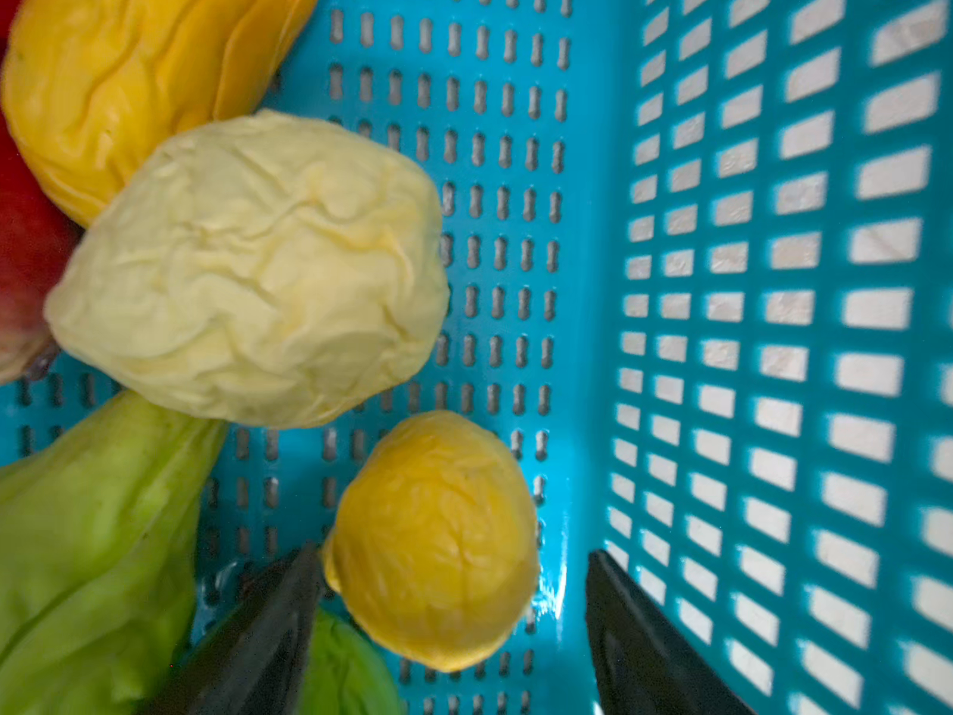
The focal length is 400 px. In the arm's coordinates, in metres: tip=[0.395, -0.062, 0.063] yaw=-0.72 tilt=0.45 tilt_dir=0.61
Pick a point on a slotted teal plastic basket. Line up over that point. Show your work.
Slotted teal plastic basket: at (741, 341)
Spot straight below the gripper: (446, 576)
Error right in the picture ≈ 0.074 m
Error up in the picture ≈ 0.052 m
Picture right, in the arm's axes = (cos(yaw), sin(yaw)) = (cos(-0.72), sin(-0.72)) = (0.752, -0.659)
Picture up, in the arm's axes = (-sin(yaw), cos(yaw)) = (0.659, 0.752)
Move = error right × picture right + error up × picture up = 0.074 × (0.752, -0.659) + 0.052 × (0.659, 0.752) = (0.090, -0.010) m
New position = tip + move = (0.395, -0.062) + (0.090, -0.010) = (0.485, -0.072) m
Distance to move = √(0.090² + (-0.010)²) = 0.091 m
Lined up to begin with (within 0.02 m)? 0.091 ≥ 0.02, so no
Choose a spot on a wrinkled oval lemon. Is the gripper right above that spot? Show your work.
Wrinkled oval lemon: at (431, 564)
Spot straight below the gripper: (446, 576)
Error right in the picture ≈ -0.004 m
Error up in the picture ≈ 0.009 m
Picture right, in the arm's axes = (cos(yaw), sin(yaw)) = (cos(-0.72), sin(-0.72)) = (0.752, -0.659)
Picture up, in the arm's axes = (-sin(yaw), cos(yaw)) = (0.659, 0.752)
Move = error right × picture right + error up × picture up = -0.004 × (0.752, -0.659) + 0.009 × (0.659, 0.752) = (0.003, 0.009) m
New position = tip + move = (0.395, -0.062) + (0.003, 0.009) = (0.398, -0.053) m
Distance to move = √(0.003² + 0.009²) = 0.009 m
Lined up (within 0.02 m)? 0.009 < 0.02, so yes
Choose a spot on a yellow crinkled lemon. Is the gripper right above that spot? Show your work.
Yellow crinkled lemon: at (117, 72)
Spot straight below the gripper: (446, 576)
Error right in the picture ≈ -0.067 m
Error up in the picture ≈ 0.104 m
Picture right, in the arm's axes = (cos(yaw), sin(yaw)) = (cos(-0.72), sin(-0.72)) = (0.752, -0.659)
Picture up, in the arm's axes = (-sin(yaw), cos(yaw)) = (0.659, 0.752)
Move = error right × picture right + error up × picture up = -0.067 × (0.752, -0.659) + 0.104 × (0.659, 0.752) = (0.018, 0.122) m
New position = tip + move = (0.395, -0.062) + (0.018, 0.122) = (0.413, 0.060) m
Distance to move = √(0.018² + 0.122²) = 0.123 m
Lined up (within 0.02 m)? 0.123 ≥ 0.02, so no
